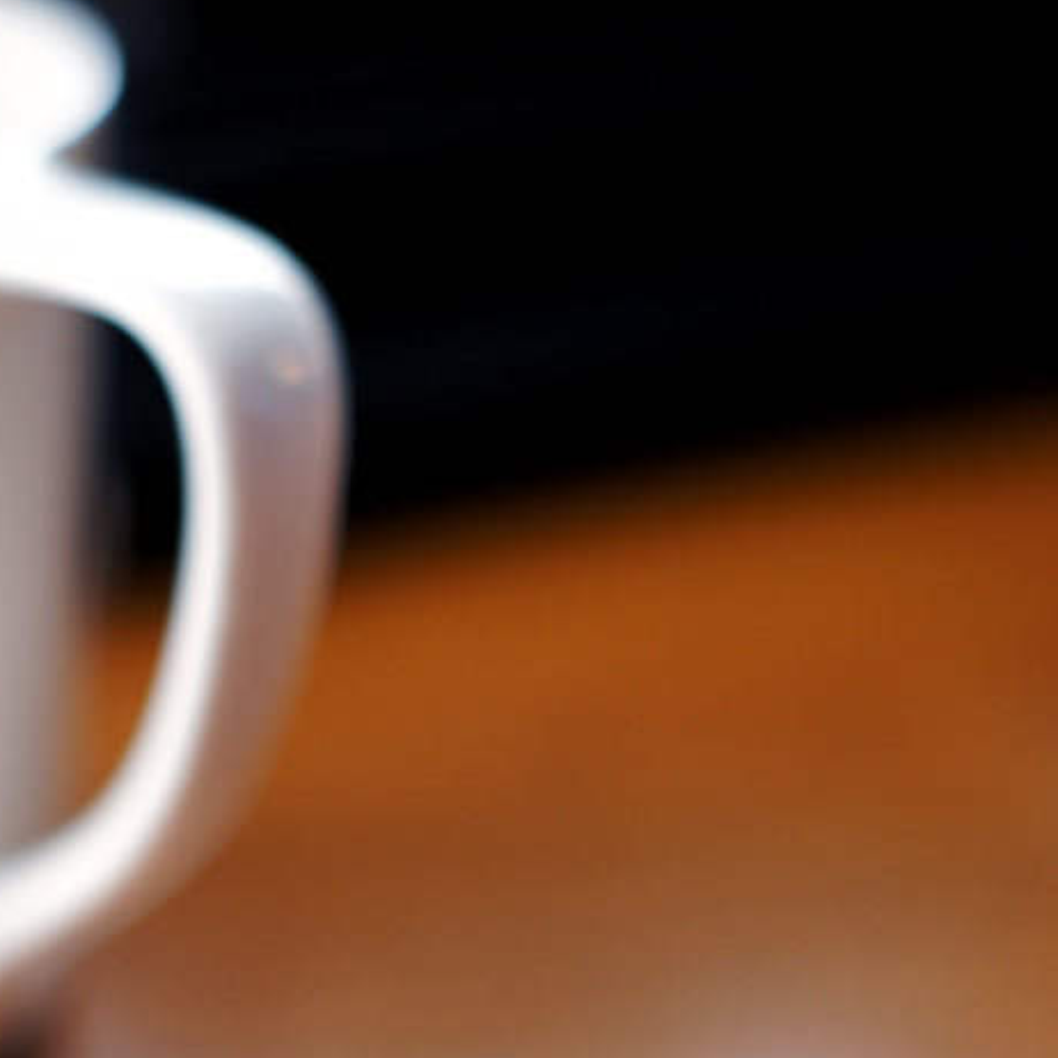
distance camera to the spot at pixel (172, 287) ... 36.5 centimeters
the mug handle @ (227, 550) depth (from camera) ... 36.9 centimeters
Distance (the mug handle @ (227, 550), the spot at pixel (575, 988)) ... 11.8 centimeters
camera-to-spot at pixel (475, 988) distance ... 46.5 centimeters
the spot at pixel (575, 988) z-depth ... 46.5 centimeters
